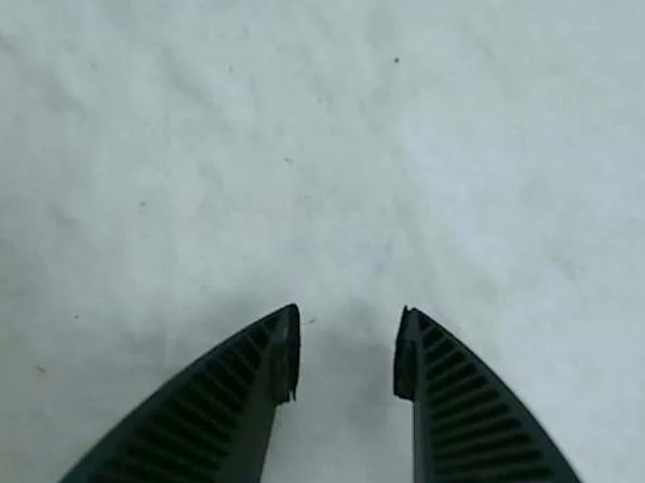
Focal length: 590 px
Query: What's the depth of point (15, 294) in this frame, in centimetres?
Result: 15 centimetres
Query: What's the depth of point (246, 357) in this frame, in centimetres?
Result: 12 centimetres
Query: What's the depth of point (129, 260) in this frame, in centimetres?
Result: 15 centimetres
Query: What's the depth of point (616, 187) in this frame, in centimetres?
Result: 14 centimetres
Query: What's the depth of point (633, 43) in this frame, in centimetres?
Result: 15 centimetres
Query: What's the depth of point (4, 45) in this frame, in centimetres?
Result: 15 centimetres
